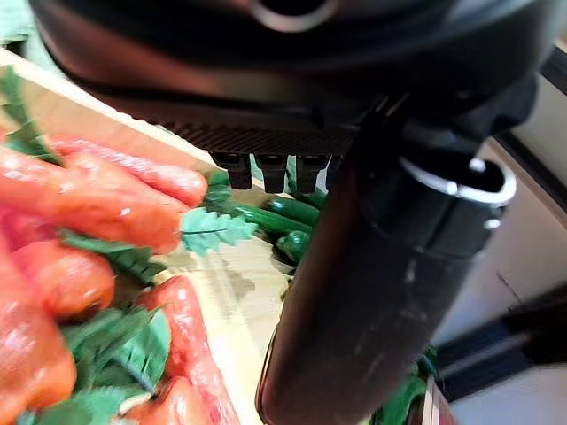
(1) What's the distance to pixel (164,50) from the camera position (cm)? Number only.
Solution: 4.1
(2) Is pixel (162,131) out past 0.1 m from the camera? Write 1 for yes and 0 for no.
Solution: 1
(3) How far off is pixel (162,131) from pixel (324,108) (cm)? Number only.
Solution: 23.9
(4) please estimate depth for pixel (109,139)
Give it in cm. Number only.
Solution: 21.4
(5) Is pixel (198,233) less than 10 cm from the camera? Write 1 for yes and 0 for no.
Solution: 0
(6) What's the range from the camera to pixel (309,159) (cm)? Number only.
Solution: 13.1
